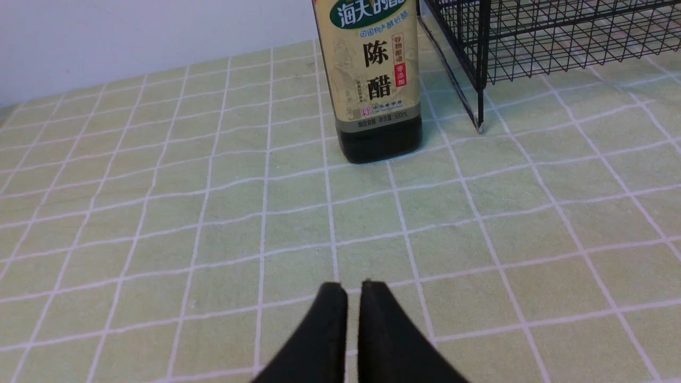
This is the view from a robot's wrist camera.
Q1. From the camera, how far is the point at (233, 108)?
[a] 0.232 metres
[b] 0.490 metres
[c] 1.036 metres
A1. b

Q2. Which is nearer to us in this shot, the point at (127, 30) or the point at (364, 238)?
[a] the point at (127, 30)
[b] the point at (364, 238)
A2. b

Q3. In the actual world, the point at (32, 358) is how far from the point at (37, 90)?
[a] 0.386 metres
[b] 0.223 metres
A3. a

Q4. What's the camera depth reading for the point at (579, 147)?
[a] 0.366 metres
[b] 0.135 metres
[c] 0.222 metres
A4. a

